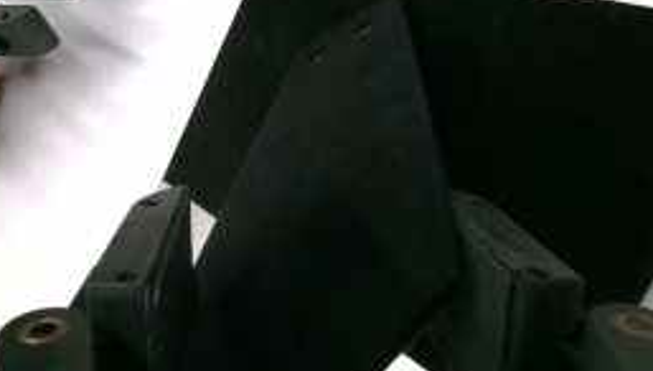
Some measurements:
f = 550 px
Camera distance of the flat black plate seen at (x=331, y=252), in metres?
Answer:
About 0.088 m
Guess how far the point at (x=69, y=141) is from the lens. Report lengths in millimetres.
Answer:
About 264 mm
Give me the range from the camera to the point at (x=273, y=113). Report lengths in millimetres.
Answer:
About 167 mm
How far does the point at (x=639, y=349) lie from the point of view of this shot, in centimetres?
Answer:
About 6.6 cm
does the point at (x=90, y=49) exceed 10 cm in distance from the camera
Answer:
Yes
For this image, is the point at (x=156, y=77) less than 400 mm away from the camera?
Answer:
Yes
